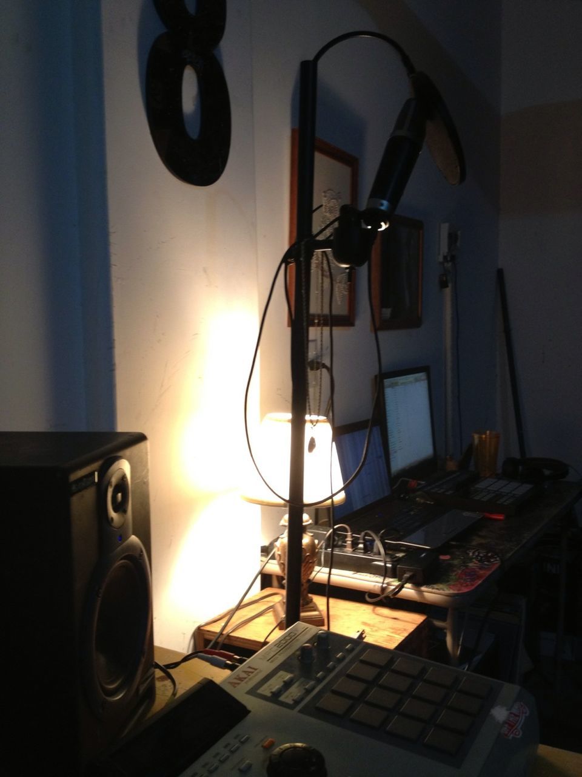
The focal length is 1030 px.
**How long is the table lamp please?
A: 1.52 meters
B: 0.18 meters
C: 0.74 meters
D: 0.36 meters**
D

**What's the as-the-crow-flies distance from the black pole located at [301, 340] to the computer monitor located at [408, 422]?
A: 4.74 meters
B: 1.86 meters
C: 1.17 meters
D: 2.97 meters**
C

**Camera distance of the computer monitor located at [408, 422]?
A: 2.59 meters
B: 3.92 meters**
A

